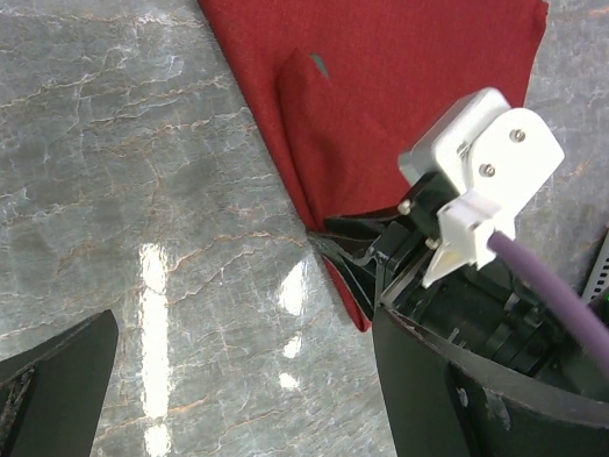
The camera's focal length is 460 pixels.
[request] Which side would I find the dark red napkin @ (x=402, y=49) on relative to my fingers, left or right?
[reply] right
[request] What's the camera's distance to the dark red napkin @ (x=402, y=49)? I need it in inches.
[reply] approximately 14.2 inches
